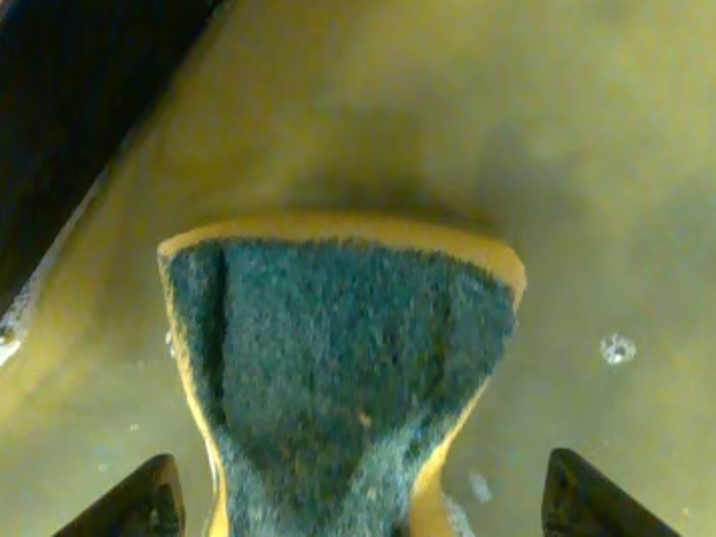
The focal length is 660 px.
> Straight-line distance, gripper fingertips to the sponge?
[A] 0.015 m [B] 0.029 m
B
